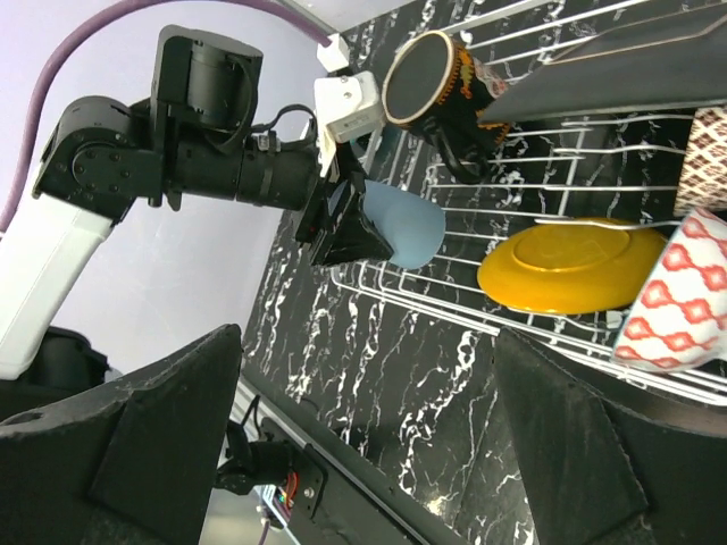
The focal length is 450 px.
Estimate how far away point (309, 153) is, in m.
0.37
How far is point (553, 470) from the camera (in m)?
0.10
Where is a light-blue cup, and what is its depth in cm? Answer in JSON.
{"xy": [407, 220], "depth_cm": 43.5}
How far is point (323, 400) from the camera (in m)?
0.67
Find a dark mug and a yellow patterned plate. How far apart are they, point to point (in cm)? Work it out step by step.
Dark mug: at (437, 91), depth ≈ 43.3 cm
Yellow patterned plate: at (551, 269), depth ≈ 33.1 cm
Gap in the image plane ≈ 18.9 cm
Depth gap = 43.3 − 33.1 = 10.2 cm
Distance = √(gap in the image plane² + depth gap²) = √(18.9² + 10.2²) = 21.5 cm
